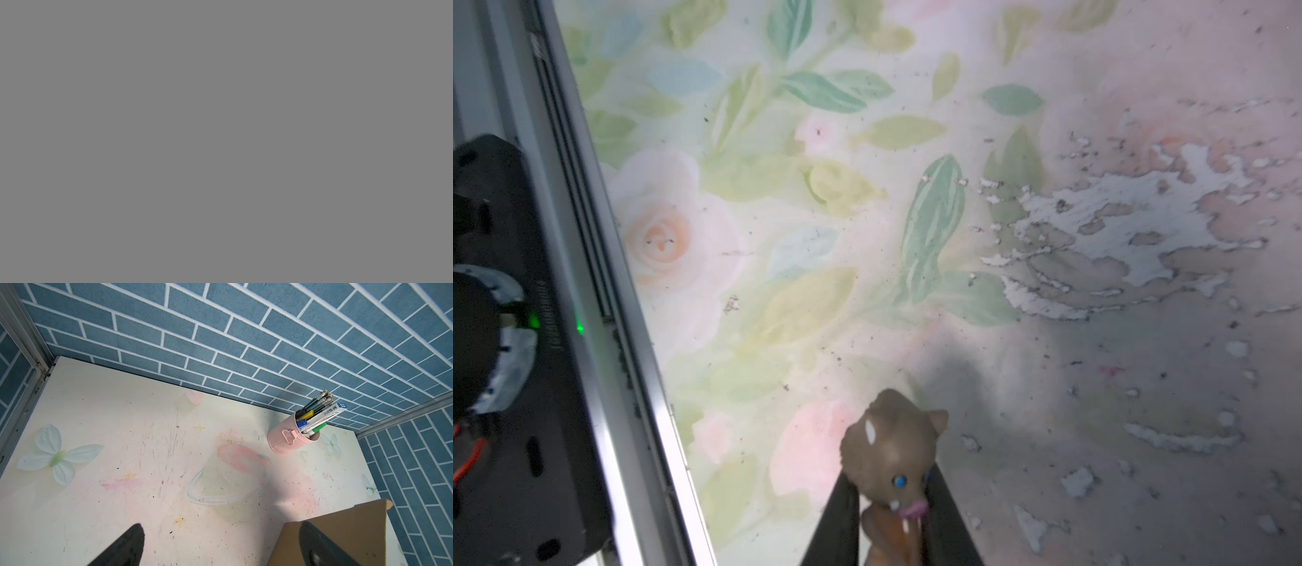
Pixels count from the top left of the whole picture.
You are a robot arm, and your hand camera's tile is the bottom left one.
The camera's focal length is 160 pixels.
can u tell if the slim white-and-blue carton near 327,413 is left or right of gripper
right

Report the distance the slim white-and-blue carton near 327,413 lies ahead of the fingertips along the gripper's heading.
around 309 mm

